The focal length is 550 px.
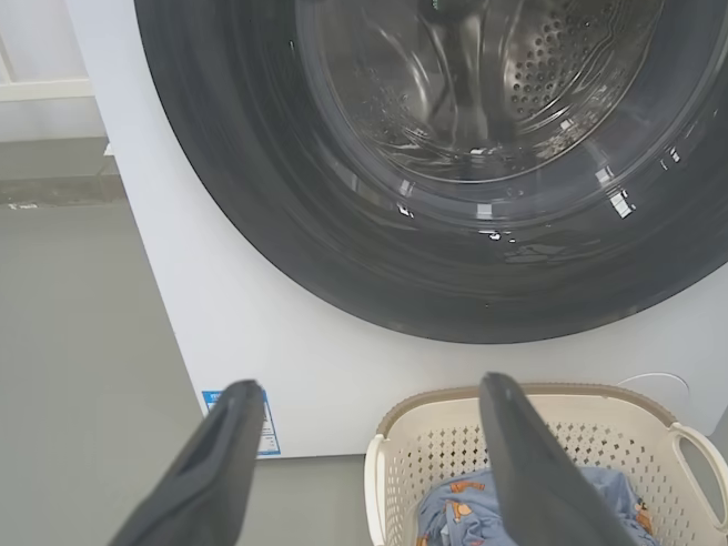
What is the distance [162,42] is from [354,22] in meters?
0.136

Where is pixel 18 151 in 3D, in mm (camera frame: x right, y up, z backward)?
(-802, 281, -1300)

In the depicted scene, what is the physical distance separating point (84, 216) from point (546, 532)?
1.272 meters

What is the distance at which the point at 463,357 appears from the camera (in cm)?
53.3

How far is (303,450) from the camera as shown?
613 millimetres

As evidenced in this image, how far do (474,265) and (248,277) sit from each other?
0.193m

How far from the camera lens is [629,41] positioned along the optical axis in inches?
16.36

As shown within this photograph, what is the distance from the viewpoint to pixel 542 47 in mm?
423

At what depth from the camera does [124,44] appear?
1.252 feet

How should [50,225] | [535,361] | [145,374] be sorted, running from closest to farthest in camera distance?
[535,361], [145,374], [50,225]

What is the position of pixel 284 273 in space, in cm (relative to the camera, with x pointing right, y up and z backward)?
(-6.3, -0.1, -43.7)

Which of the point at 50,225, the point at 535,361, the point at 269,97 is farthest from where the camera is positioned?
the point at 50,225

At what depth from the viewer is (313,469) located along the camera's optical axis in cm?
62.6

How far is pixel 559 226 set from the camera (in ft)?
1.406

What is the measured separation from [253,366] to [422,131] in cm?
27.2

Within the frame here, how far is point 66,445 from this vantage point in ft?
2.219

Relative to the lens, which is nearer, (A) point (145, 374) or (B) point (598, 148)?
(B) point (598, 148)

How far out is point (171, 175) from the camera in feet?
1.409

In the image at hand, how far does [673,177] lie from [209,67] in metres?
0.336

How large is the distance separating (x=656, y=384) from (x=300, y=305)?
0.375 m

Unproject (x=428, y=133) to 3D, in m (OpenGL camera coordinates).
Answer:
(0.053, 0.114, -0.453)
